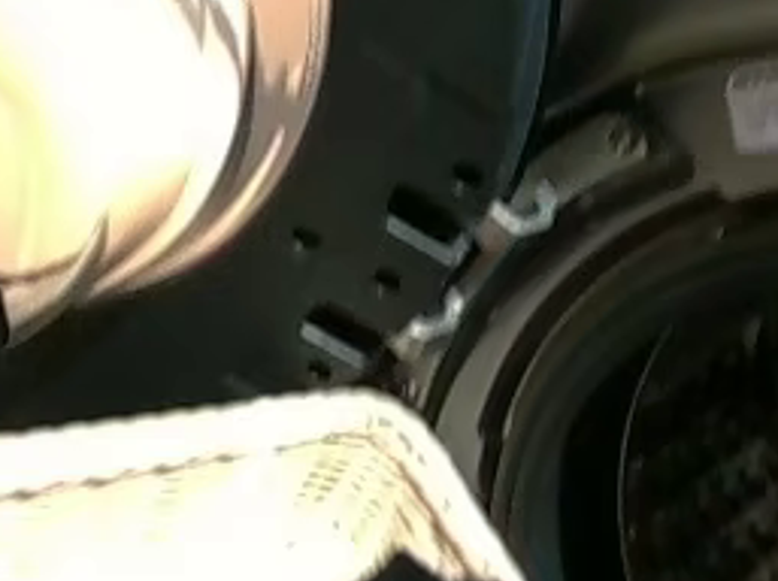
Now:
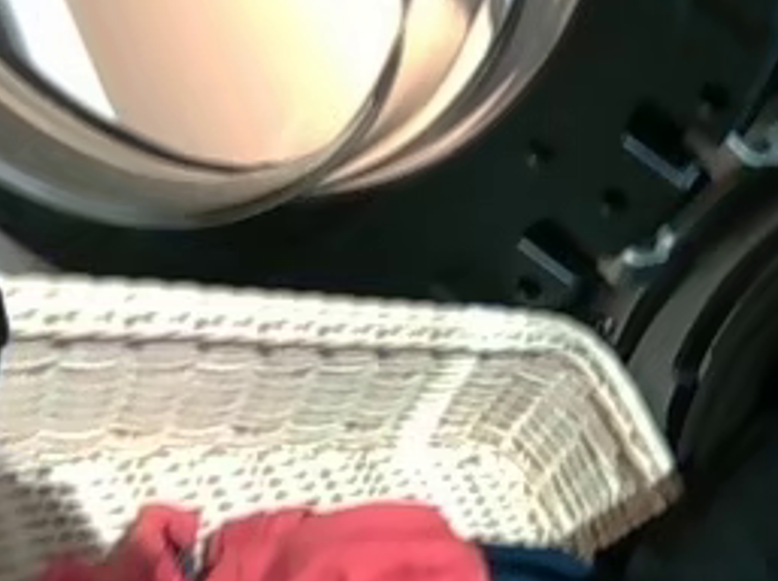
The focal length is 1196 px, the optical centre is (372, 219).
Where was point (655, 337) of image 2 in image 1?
[458, 398]
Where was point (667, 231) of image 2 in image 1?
[456, 294]
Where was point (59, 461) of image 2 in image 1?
out of view
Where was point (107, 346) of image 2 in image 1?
out of view
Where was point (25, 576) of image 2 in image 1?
out of view
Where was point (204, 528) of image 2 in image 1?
out of view
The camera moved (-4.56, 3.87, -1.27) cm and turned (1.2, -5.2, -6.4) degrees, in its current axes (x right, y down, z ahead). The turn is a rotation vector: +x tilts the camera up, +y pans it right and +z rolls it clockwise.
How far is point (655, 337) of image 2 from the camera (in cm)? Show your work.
Same point in image 1: (458, 398)
Lens distortion: small
Without the rotation = (458, 398) rotated by (-1.2, 5.2, 6.4) degrees = (546, 440)
Shift in x = 546 - 655 = -109 px
Pixels from centre = 546 - 372 = 174 px
Depth = (focal length * move right - pixels from centre * move ahead) / shift = (1196 * (-4.56) - 174 * (-1.27)) / (-109) = (-5453.76 - (-220.98)) / (-109) = -5232.78 / (-109) = 48.0 cm
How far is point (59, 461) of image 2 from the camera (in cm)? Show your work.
Same point in image 1: out of view, so can't triangulate
Depth ~ 34.6 cm
